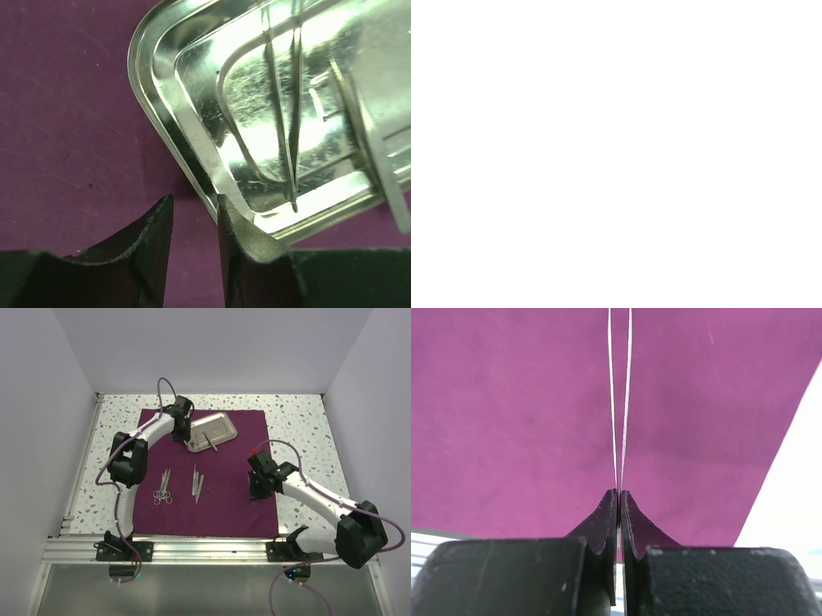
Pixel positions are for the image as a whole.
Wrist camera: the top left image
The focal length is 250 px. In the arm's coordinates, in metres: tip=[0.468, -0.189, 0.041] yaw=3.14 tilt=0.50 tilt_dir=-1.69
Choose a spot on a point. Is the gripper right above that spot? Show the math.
Point: pixel (285, 127)
Where the gripper would land: (195, 187)
Gap right in the image ≈ 0.055 m
Gap up in the image ≈ 0.038 m
Image right, in the arm's axes = (cos(yaw), sin(yaw)) = (cos(3.14), sin(3.14)) = (-1.000, 0.002)
Image up, in the arm's axes = (-sin(yaw), cos(yaw)) = (-0.002, -1.000)
Move = gap right · image right + gap up · image up = 0.055 · (-1.000, 0.002) + 0.038 · (-0.002, -1.000) = (-0.055, -0.038) m
New position = tip + move = (0.468, -0.189) + (-0.055, -0.038) = (0.413, -0.227) m
Length of the move = √((-0.055)² + (-0.038)²) = 0.067 m
Lined up (within 0.02 m)? 0.067 ≥ 0.02, so no
